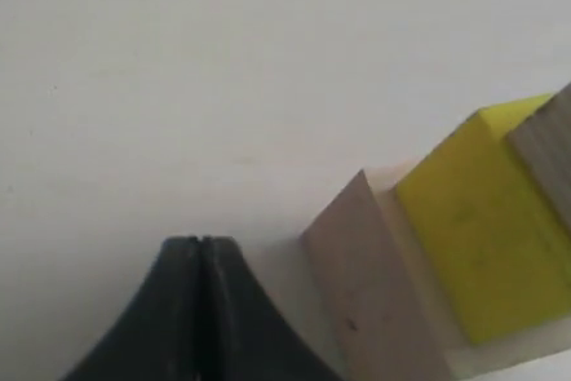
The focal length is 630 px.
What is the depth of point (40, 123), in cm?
31.3
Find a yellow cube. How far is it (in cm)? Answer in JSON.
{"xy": [513, 270], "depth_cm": 19.0}
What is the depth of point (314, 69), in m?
0.361
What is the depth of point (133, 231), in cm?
29.4
